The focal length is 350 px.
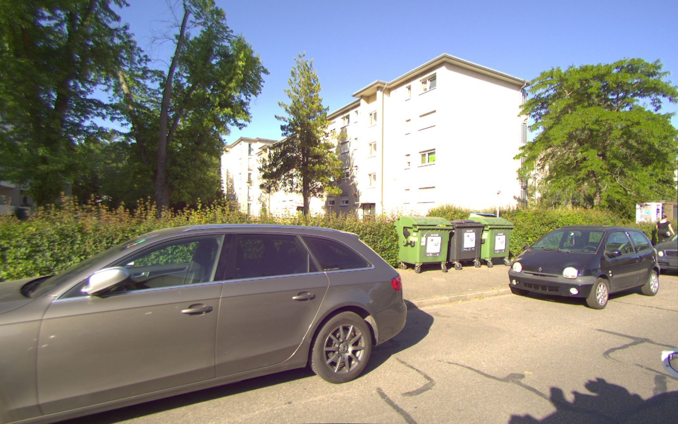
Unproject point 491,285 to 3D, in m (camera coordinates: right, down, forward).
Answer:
(3.21, 1.46, 7.45)

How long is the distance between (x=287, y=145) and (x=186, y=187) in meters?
11.8

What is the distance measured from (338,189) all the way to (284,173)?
5.08 metres

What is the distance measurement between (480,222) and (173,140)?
59.3 feet

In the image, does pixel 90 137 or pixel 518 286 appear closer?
pixel 518 286

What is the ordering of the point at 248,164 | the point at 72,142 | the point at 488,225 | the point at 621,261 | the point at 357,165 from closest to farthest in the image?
the point at 621,261
the point at 488,225
the point at 72,142
the point at 357,165
the point at 248,164

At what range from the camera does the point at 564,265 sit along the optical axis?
633cm

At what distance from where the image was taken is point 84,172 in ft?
46.0

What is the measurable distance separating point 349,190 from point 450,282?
2758cm

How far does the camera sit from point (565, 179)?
22379mm

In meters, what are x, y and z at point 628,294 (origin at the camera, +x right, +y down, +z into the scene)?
(5.91, 1.58, 7.15)

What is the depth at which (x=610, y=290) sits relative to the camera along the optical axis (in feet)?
24.6

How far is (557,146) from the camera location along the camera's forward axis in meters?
23.7

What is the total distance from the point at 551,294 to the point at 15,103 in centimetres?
1743

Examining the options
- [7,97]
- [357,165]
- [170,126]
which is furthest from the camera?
[357,165]

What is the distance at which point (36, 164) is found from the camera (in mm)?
13809

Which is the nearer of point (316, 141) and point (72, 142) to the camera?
point (72, 142)

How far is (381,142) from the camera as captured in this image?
29591 mm

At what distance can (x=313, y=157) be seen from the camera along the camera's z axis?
96.2 feet

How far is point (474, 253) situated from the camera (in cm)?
1014

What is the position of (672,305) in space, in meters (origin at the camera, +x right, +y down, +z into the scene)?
(5.92, 1.56, 6.21)

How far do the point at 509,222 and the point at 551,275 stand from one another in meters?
4.73

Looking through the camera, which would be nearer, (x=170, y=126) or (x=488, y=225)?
(x=488, y=225)
